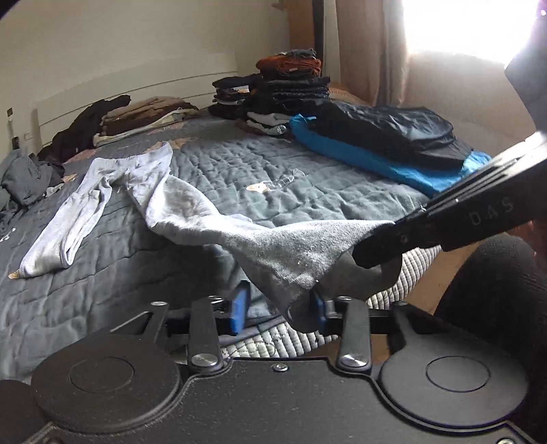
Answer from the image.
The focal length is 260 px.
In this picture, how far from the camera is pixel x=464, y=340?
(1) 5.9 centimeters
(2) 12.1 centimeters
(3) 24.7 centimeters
(1) 5.9 centimeters
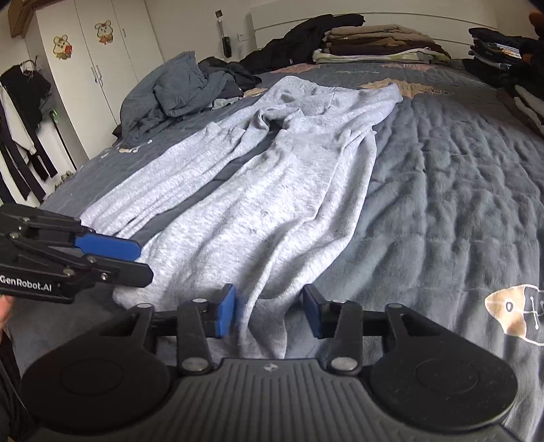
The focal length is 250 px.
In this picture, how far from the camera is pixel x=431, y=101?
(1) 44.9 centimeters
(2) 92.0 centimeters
(1) 44.9 centimeters
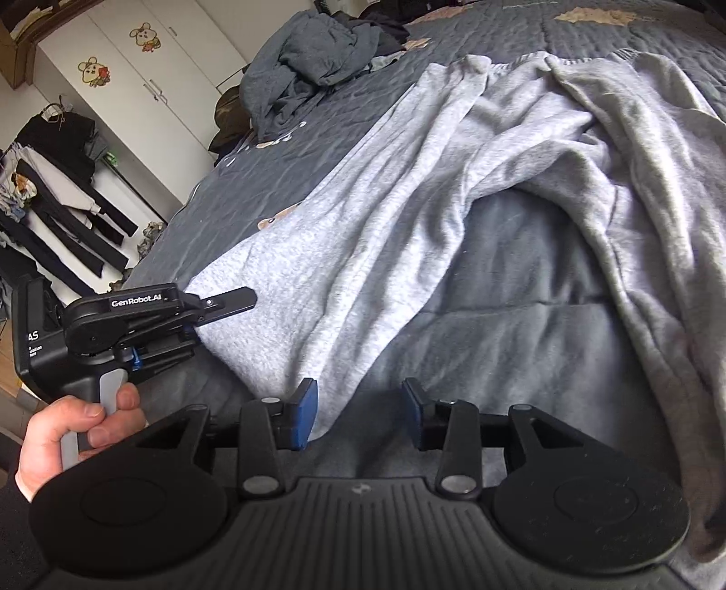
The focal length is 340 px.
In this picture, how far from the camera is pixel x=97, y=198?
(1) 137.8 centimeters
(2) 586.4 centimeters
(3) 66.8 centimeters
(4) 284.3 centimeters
(1) 137.8 centimeters
